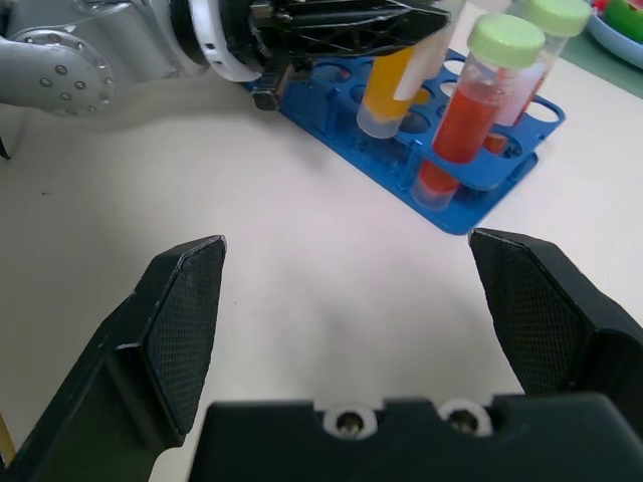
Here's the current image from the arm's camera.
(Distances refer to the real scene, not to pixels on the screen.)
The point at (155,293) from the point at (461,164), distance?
They're about 8.2 inches apart.

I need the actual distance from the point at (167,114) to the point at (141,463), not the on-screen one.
I get 11.0 inches.

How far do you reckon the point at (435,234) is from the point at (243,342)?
Just about 5.5 inches.

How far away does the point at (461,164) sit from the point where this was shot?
Roughly 9.2 inches from the viewpoint.

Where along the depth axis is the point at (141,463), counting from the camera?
2.6 inches, roughly.

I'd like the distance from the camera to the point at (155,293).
The camera is 2.7 inches from the point at (155,293).

